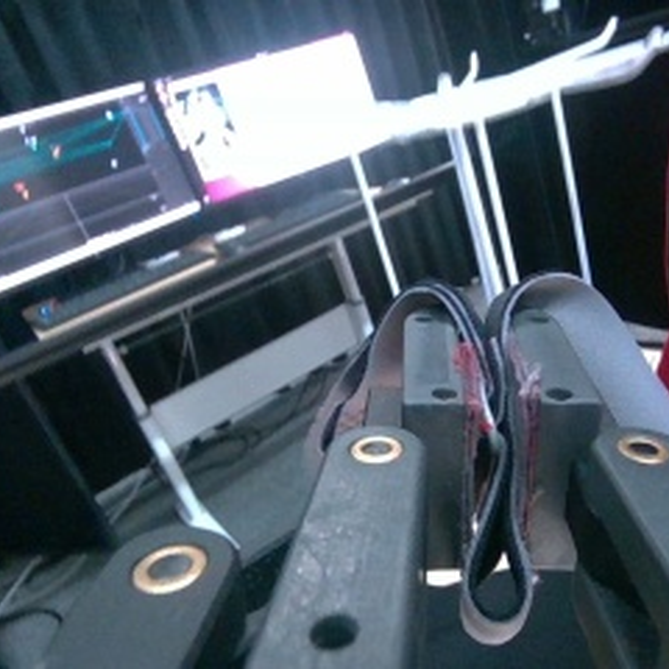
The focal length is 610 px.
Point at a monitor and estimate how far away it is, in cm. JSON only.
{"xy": [43, 185], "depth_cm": 144.2}
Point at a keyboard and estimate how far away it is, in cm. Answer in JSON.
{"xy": [54, 313], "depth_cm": 140.1}
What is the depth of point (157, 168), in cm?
160.4
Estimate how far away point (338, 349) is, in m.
2.06
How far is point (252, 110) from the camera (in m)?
1.73
